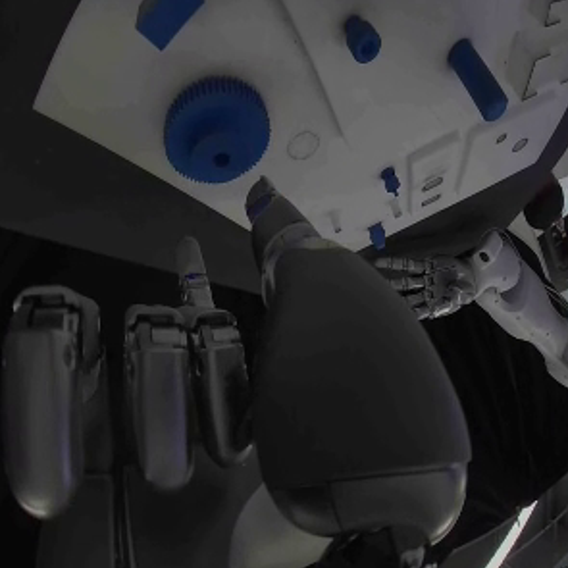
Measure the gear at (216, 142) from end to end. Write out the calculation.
Physical size: about 5.2 cm
Edge pixels: (216, 76), (216, 183)
Apparent size = 183 - 76 = 107 px
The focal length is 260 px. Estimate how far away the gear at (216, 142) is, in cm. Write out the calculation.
Depth = focal length * physical size / apparent size = 260 * 5.2 / 107 = 12.6 cm
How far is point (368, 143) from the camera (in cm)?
18.0
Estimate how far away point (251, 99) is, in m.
0.12
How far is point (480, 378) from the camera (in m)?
0.88
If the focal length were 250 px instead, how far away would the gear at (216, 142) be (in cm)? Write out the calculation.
Depth = focal length * physical size / apparent size = 250 * 5.2 / 107 = 12.1 cm
